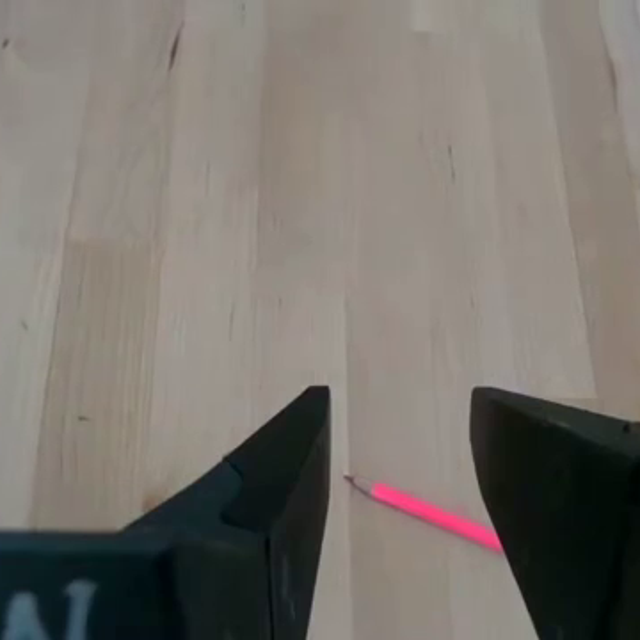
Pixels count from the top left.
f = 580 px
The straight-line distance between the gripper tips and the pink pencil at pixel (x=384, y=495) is 19 centimeters.
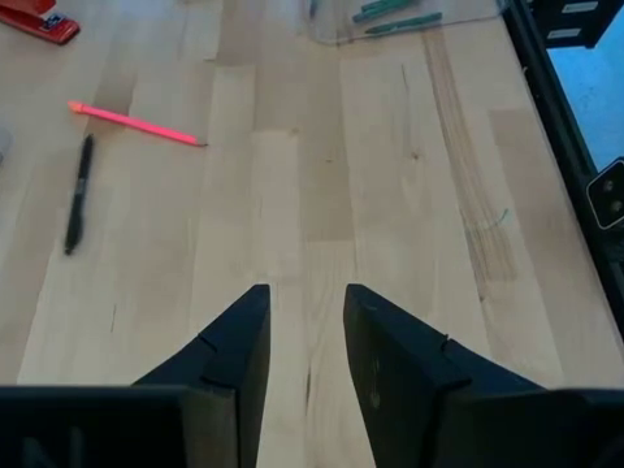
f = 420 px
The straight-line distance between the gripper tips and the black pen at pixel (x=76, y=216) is 37 centimeters.
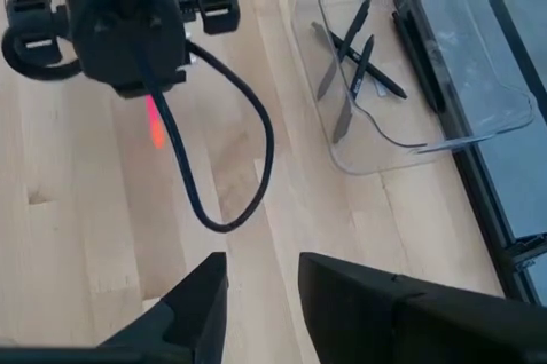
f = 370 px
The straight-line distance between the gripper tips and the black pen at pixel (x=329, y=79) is 40 centimeters.
